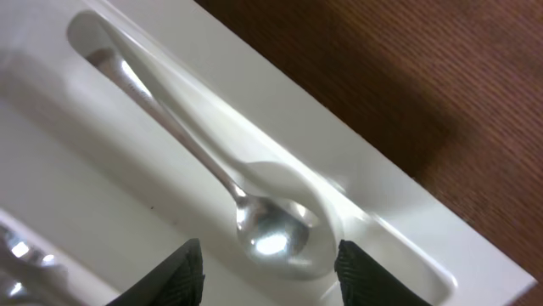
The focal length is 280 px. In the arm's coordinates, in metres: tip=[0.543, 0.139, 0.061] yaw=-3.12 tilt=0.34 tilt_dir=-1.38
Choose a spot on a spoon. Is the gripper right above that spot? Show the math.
Spoon: at (282, 238)
Where the gripper would land: (275, 205)
Offset right in the image ~ 0.004 m
Offset up in the image ~ -0.019 m
Image right, in the arm's axes = (cos(yaw), sin(yaw)) = (cos(-3.12), sin(-3.12)) = (-1.000, -0.022)
Image up, in the arm's axes = (-sin(yaw), cos(yaw)) = (0.022, -1.000)
Move = offset right * image right + offset up * image up = 0.004 * (-1.000, -0.022) + (-0.019) * (0.022, -1.000) = (-0.004, 0.019) m
Target = tip + move = (0.543, 0.139) + (-0.004, 0.019) = (0.539, 0.158) m
Length of the move = sqrt((-0.004)**2 + 0.019**2) = 0.019 m
Lined up (within 0.02 m)? 0.019 < 0.02, so yes
